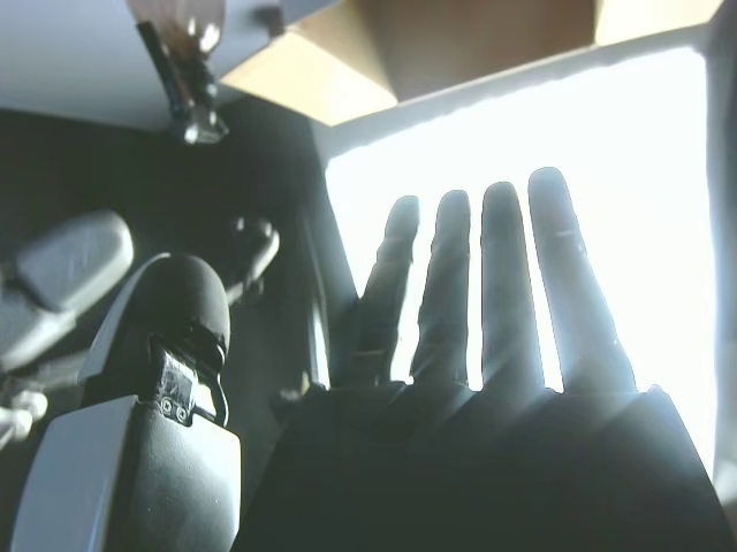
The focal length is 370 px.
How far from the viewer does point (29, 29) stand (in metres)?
0.322

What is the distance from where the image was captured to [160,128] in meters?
0.605

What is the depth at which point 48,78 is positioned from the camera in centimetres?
40.6

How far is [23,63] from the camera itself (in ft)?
1.216

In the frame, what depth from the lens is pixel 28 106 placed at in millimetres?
455

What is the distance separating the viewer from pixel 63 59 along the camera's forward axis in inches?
14.79

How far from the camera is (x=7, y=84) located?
402 millimetres

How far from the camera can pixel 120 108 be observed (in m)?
0.510

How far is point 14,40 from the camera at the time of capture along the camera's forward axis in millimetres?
333
